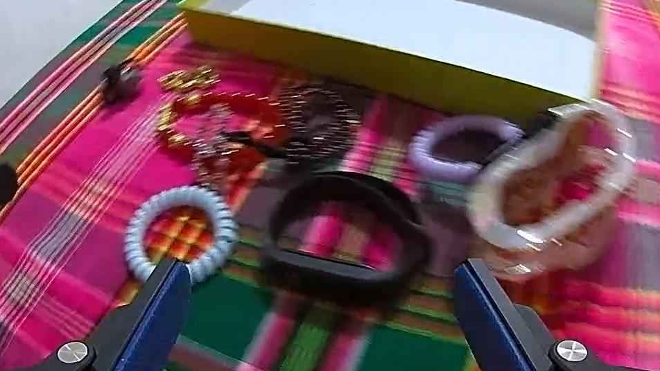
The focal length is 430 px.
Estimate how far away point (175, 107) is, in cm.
24.8
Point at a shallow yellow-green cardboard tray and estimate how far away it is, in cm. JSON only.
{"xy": [438, 85], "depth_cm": 20.7}
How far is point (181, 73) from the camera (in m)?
0.277
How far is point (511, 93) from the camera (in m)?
0.183
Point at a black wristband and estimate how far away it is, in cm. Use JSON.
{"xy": [334, 279], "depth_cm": 14.6}
